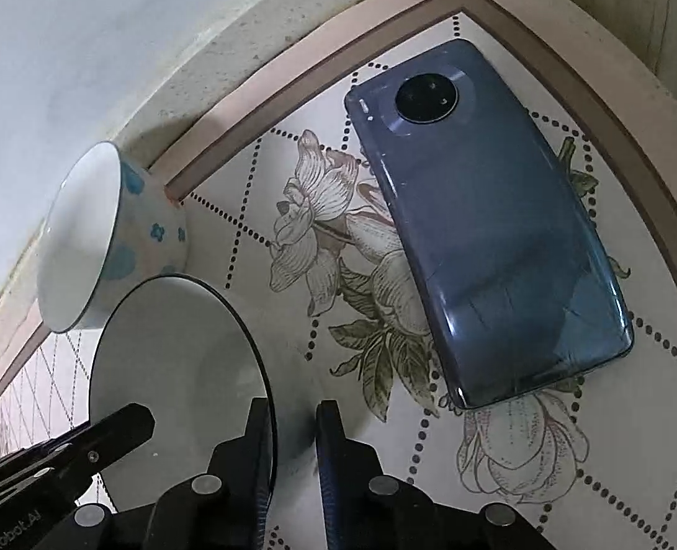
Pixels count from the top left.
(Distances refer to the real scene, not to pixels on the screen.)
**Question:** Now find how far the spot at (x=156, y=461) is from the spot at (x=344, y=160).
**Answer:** Taking depth into account, the spot at (x=344, y=160) and the spot at (x=156, y=461) are 17.1 centimetres apart.

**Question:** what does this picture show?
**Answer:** a dark blue phone lies face down on a floral-patterned surface next to two white cups or bowls, with black gripper fingers reaching in from the bottom.

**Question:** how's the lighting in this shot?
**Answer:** it's a bit dim and muted, but things are still clear enough to make out.

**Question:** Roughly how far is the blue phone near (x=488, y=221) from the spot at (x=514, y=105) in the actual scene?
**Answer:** The real-world distance between the blue phone near (x=488, y=221) and the spot at (x=514, y=105) is approximately 5.6 centimetres.

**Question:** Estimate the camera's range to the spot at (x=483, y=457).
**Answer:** The depth of the spot at (x=483, y=457) is 12.6 centimetres.

